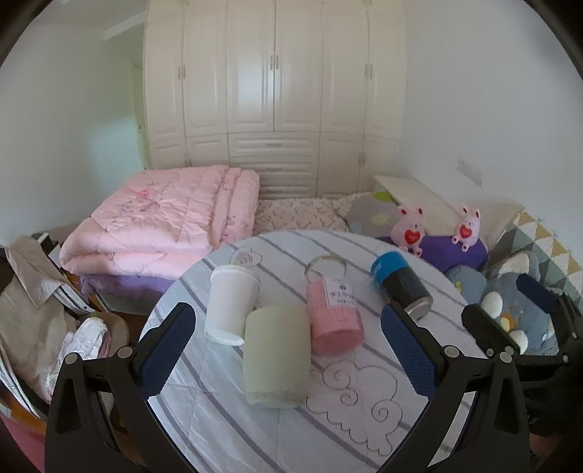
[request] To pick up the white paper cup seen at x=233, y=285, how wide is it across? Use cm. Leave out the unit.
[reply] 5.7
